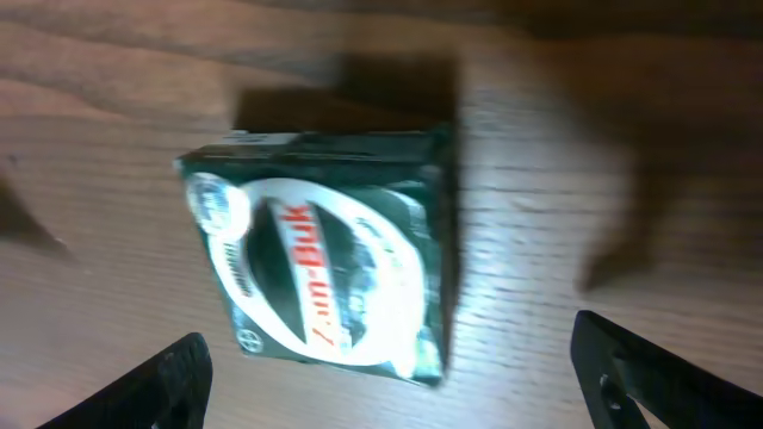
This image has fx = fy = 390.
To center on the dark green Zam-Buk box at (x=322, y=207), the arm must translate left.
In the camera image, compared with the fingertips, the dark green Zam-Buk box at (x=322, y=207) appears higher.
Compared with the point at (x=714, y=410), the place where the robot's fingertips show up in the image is higher.
